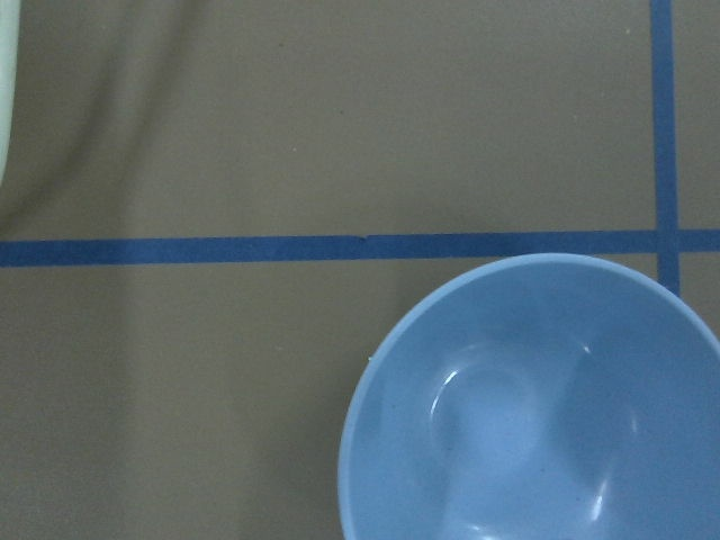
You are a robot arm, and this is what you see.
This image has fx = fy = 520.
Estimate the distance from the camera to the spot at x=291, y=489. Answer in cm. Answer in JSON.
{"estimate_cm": 20.6}
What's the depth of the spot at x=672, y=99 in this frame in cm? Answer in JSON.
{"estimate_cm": 22.3}
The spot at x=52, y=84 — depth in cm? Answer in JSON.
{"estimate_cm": 19.8}
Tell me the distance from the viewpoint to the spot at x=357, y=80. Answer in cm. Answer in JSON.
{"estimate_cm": 20.9}
